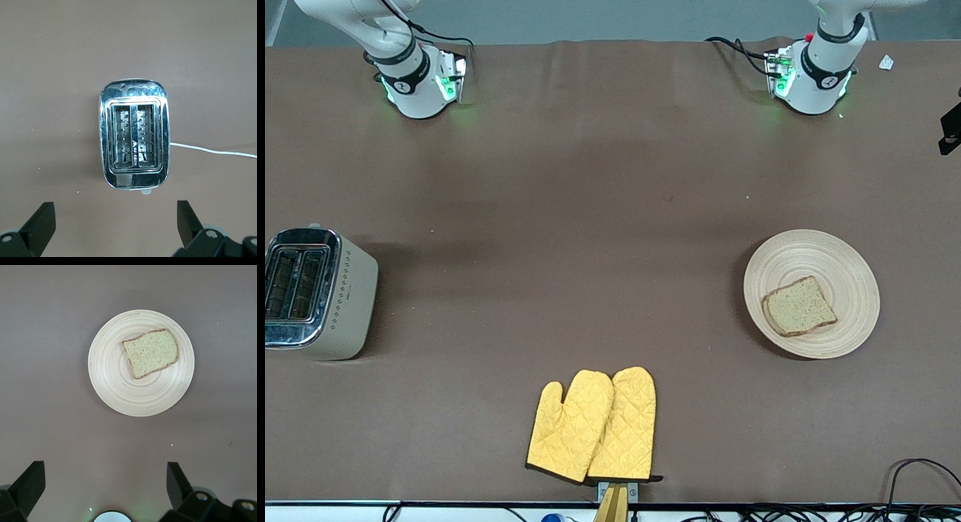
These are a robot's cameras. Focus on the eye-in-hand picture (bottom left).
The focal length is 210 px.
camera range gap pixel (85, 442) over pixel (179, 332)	9.3 centimetres.
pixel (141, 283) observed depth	60.0 centimetres.
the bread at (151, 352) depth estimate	59.5 centimetres.
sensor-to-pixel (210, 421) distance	66.8 centimetres.
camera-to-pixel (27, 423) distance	65.7 centimetres.
